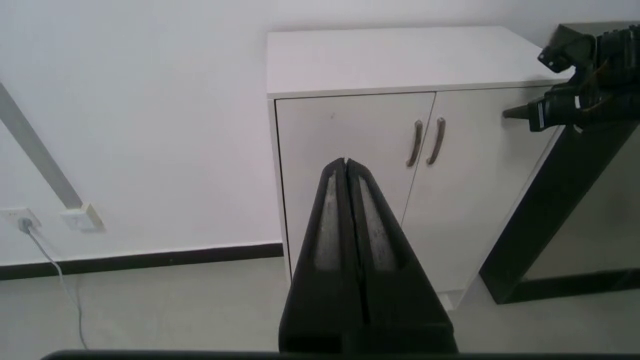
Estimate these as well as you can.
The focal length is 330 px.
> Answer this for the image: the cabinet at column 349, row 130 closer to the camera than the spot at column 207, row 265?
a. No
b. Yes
b.
